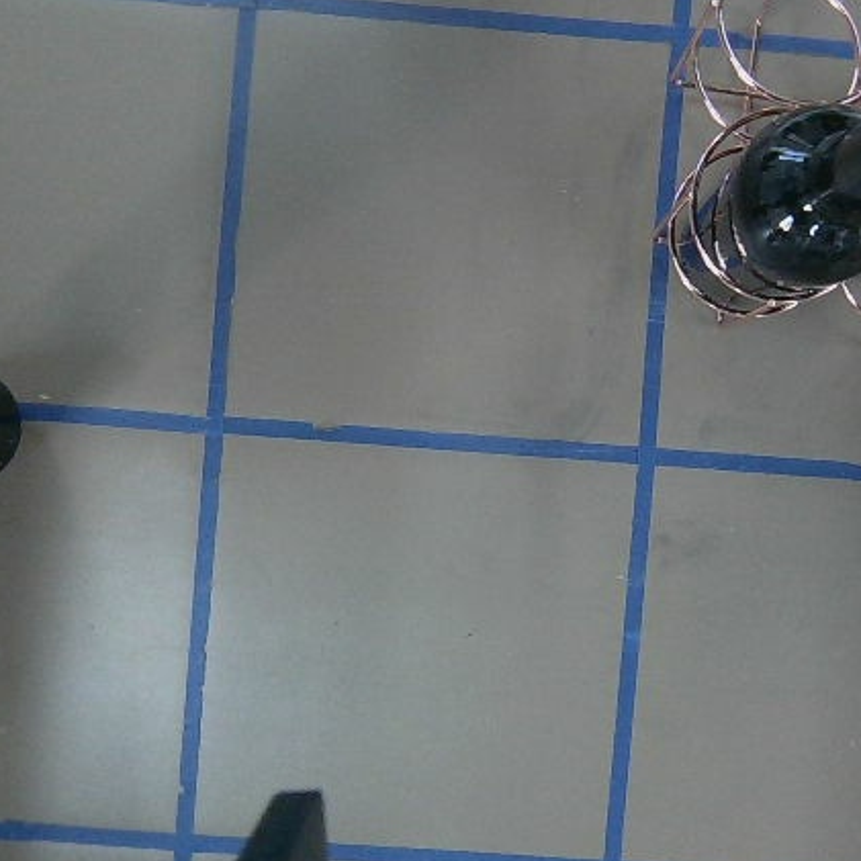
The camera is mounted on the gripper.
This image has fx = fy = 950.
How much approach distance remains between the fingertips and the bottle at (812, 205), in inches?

8.2 inches.

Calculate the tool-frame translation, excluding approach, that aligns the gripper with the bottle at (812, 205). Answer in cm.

Right by 9.0 centimeters; up by 13.4 centimeters.

